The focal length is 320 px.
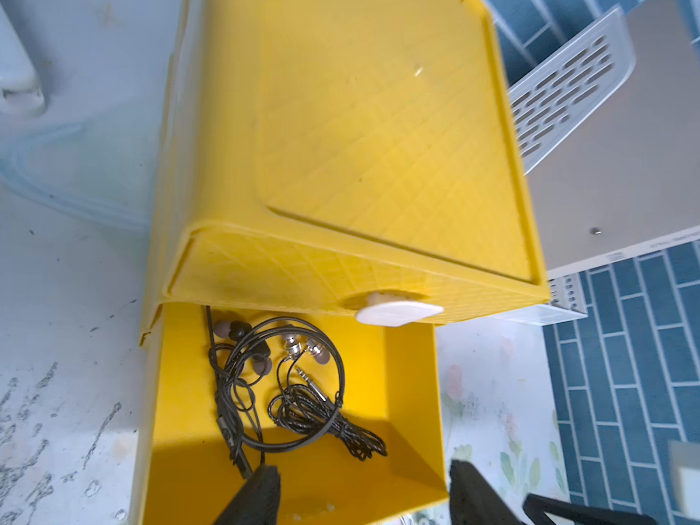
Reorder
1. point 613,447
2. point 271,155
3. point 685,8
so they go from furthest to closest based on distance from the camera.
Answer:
point 613,447, point 685,8, point 271,155

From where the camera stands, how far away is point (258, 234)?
86mm

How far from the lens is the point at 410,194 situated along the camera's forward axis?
13.0cm

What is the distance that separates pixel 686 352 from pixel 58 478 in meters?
0.817

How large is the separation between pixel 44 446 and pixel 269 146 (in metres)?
0.250

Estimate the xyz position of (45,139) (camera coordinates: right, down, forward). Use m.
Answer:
(-0.228, -0.086, 0.257)

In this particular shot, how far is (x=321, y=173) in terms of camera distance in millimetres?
104

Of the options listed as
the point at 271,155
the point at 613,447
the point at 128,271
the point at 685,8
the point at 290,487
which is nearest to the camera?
the point at 271,155

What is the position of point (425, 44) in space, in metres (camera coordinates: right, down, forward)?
(0.039, -0.105, 0.172)

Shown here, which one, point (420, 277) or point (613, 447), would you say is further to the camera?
point (613, 447)

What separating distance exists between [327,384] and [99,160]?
251 mm

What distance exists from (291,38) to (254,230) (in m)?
0.068

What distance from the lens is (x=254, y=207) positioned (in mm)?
86

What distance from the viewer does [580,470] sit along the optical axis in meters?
0.577

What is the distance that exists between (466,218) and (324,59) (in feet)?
0.285

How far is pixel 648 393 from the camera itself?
52.6 centimetres

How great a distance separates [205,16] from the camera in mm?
104

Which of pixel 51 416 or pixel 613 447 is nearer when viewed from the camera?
pixel 51 416

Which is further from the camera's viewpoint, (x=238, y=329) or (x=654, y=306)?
(x=654, y=306)

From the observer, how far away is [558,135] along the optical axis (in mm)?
382

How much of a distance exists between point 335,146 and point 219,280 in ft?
0.195

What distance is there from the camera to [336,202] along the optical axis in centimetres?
10.4

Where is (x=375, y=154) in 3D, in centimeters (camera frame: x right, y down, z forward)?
(1.0, -3.8, 12.3)
